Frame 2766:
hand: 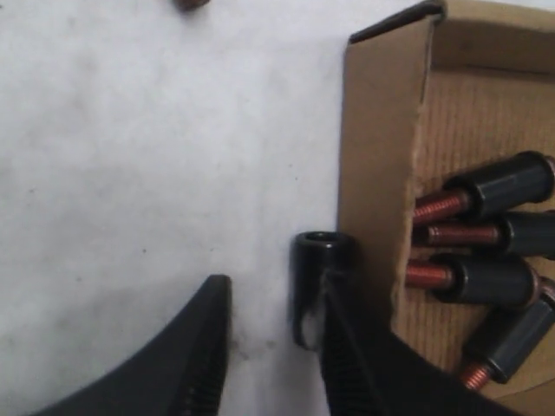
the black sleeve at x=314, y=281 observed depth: 123 mm.
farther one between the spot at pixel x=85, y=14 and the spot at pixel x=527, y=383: The spot at pixel x=527, y=383.
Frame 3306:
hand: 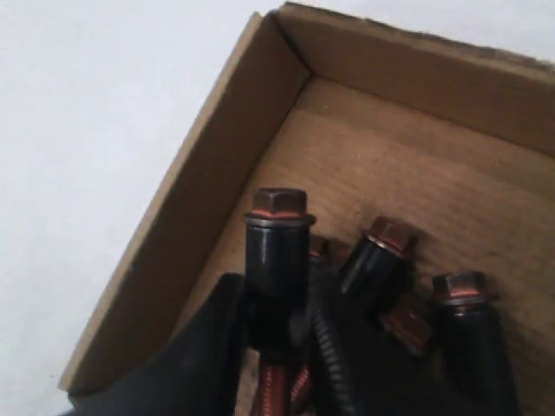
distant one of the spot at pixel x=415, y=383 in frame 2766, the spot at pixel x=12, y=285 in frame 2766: The spot at pixel x=12, y=285 in frame 2766.
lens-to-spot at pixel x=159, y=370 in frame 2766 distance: 72 mm.
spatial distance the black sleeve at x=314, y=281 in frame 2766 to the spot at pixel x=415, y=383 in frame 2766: 56 mm.
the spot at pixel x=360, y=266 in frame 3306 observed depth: 147 mm.
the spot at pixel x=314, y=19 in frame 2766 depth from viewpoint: 132 mm.
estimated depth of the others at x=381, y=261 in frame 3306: 145 mm.
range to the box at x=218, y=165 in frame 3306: 168 mm.
